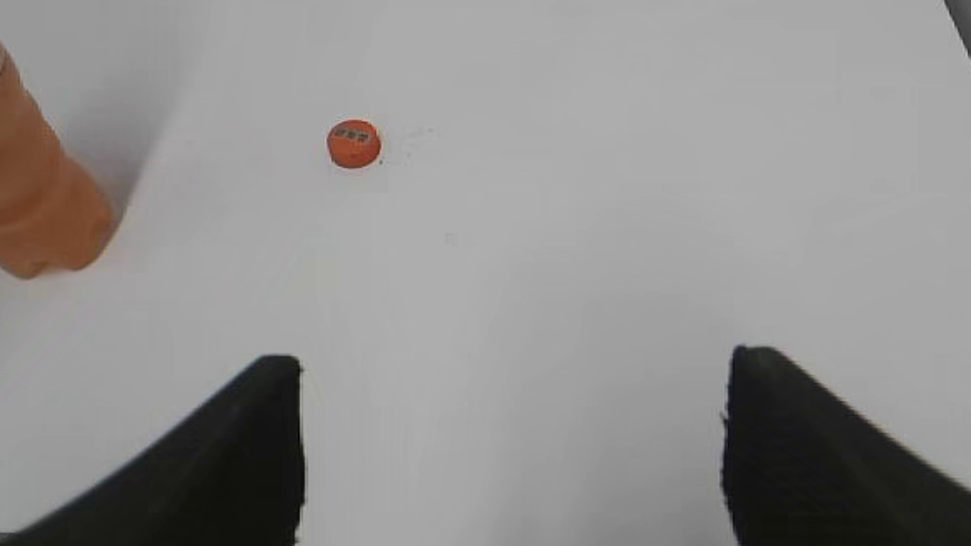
How far is the bottle at column 39, row 198 beyond where the jaws currently end, along the gripper axis? Reply in plain English.
=> For the fingertips to be even with the bottle at column 39, row 198, the arm must advance 28.9 centimetres.
How far left or right should I steer the arm to line up with the bottle at column 39, row 198? Reply in plain English.
=> Compared with the fingertips, the bottle at column 39, row 198 sits off to the side by 23.2 centimetres to the left.
